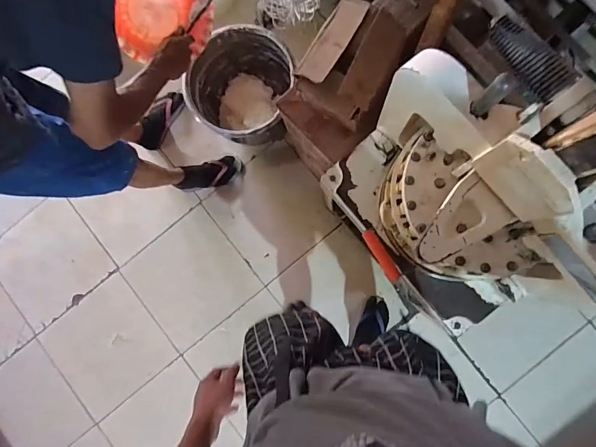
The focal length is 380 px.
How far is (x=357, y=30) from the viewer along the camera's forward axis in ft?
2.679

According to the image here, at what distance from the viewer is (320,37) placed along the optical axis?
0.854m

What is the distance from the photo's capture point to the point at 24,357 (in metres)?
1.489

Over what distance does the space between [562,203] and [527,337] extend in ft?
3.671

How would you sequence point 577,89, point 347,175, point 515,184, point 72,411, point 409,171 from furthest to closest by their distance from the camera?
point 72,411 → point 347,175 → point 409,171 → point 515,184 → point 577,89

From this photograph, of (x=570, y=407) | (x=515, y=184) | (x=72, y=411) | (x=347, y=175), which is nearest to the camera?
(x=515, y=184)

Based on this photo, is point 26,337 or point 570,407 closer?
point 570,407

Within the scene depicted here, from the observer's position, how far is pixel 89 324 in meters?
1.483

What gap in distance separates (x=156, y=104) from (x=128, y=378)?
1024 millimetres

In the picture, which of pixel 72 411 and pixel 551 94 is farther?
pixel 72 411

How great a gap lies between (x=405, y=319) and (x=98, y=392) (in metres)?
1.169

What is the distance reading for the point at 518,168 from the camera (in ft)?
1.496

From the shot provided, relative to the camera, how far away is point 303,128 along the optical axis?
1.030 m

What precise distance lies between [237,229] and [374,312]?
0.585m

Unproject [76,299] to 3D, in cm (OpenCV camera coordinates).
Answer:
(-84.2, 28.8, 149.4)

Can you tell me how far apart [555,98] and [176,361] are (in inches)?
55.55

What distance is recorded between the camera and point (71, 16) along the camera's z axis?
0.514m

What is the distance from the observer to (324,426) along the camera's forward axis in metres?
0.358

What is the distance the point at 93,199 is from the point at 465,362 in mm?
1477

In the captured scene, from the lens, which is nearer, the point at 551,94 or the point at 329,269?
the point at 551,94

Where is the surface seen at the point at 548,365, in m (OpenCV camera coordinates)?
(0.863, 0.488, 1.296)

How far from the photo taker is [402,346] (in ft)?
2.224

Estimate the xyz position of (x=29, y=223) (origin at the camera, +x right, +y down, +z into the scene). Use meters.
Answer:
(-1.030, -0.001, 1.507)
